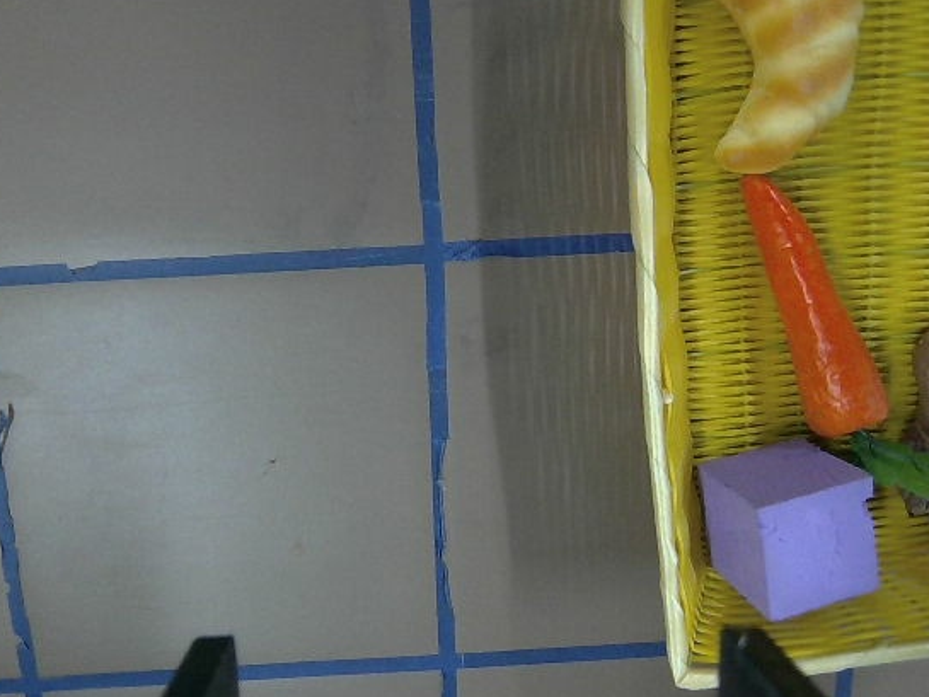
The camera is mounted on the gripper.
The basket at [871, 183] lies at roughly 40.4 cm from the camera.
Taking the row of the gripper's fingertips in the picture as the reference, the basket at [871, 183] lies above it.
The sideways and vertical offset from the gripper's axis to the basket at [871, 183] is 22.2 cm to the right and 12.8 cm up.
